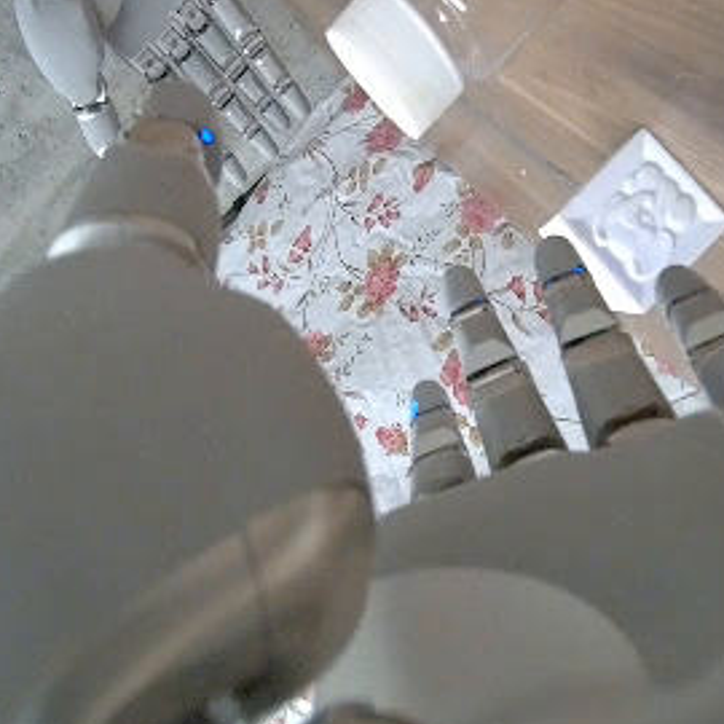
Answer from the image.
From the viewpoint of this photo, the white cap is 0.153 m away.
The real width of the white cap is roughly 0.022 m.
